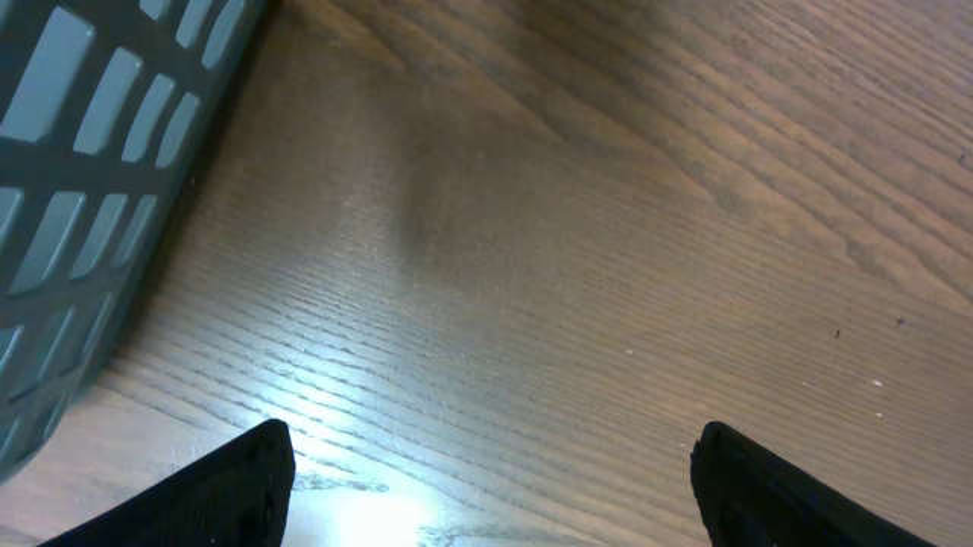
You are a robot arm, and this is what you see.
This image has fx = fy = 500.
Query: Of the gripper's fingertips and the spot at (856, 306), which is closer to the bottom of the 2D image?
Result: The gripper's fingertips.
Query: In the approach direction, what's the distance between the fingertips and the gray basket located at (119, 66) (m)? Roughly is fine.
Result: Approximately 0.05 metres.
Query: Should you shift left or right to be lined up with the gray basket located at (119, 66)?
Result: Left.
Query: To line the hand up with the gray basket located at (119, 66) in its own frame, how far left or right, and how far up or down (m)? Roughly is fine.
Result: Left 0.09 metres, up 0.07 metres.
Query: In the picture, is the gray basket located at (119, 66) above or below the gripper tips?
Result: Above.
